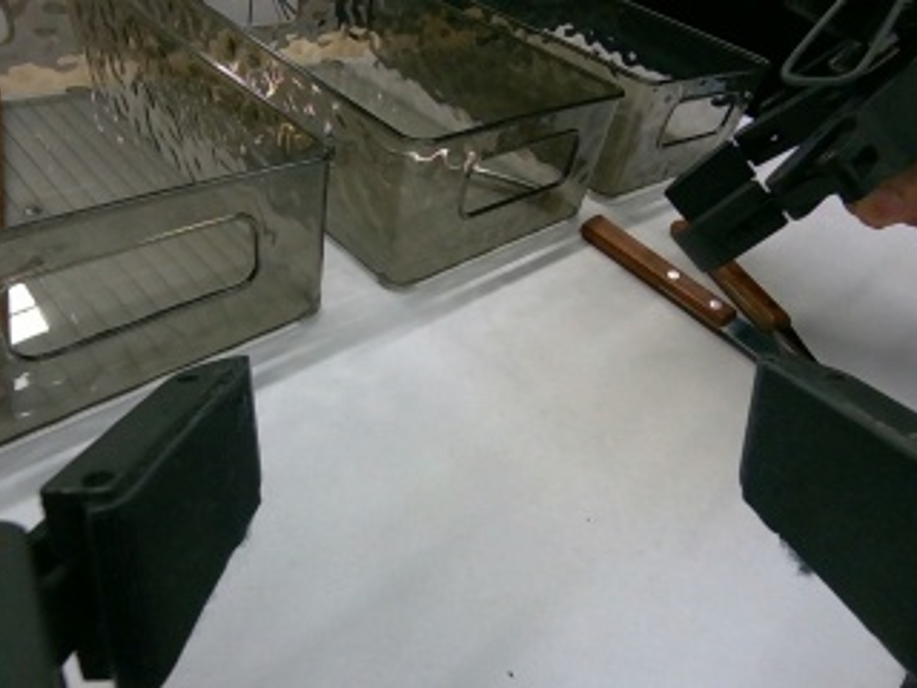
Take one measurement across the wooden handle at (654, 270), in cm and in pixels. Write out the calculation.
Physical size ~ 9.7 cm
Opposite edges: (585, 222), (728, 321)
Size in the image = sqrt((728 - 585)**2 + (321 - 222)**2) = 174 px
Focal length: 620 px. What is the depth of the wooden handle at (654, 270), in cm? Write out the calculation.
Depth = focal length * physical size / size in the image = 620 * 9.7 / 174 = 34.6 cm
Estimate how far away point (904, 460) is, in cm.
6.8
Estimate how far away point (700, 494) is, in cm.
23.7
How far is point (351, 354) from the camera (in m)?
0.26
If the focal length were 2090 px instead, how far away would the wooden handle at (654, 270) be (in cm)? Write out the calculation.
Depth = focal length * physical size / size in the image = 2090 * 9.7 / 174 = 116.5 cm
